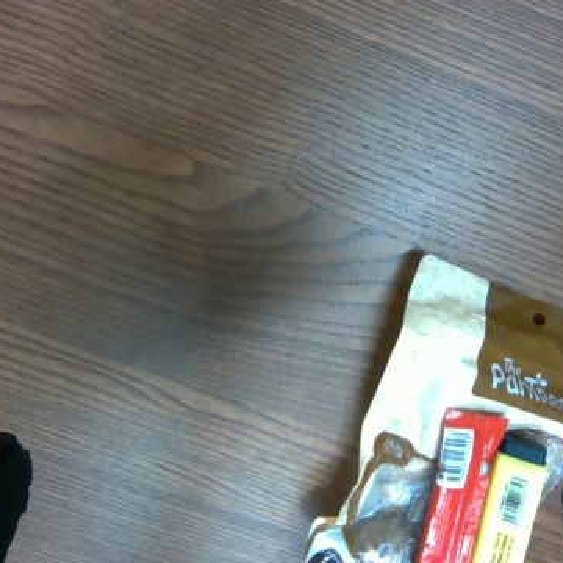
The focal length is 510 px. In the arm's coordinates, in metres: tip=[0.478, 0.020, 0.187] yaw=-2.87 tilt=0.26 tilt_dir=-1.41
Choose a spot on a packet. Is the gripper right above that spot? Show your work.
Packet: at (498, 354)
Going straight down, the gripper lands at: (275, 275)
Offset right in the picture ~ 0.116 m
Offset up in the picture ~ -0.034 m
Picture right, in the arm's axes = (cos(yaw), sin(yaw)) = (cos(-2.87), sin(-2.87)) = (-0.963, -0.268)
Picture up, in the arm's axes = (-sin(yaw), cos(yaw)) = (0.268, -0.963)
Move = offset right * picture right + offset up * picture up = 0.116 * (-0.963, -0.268) + (-0.034) * (0.268, -0.963) = (-0.121, 0.002) m
Target = tip + move = (0.478, 0.020) + (-0.121, 0.002) = (0.357, 0.022) m
Length of the move = sqrt((-0.121)**2 + 0.002**2) = 0.121 m
Lined up (within 0.02 m)? 0.121 >= 0.02, so no
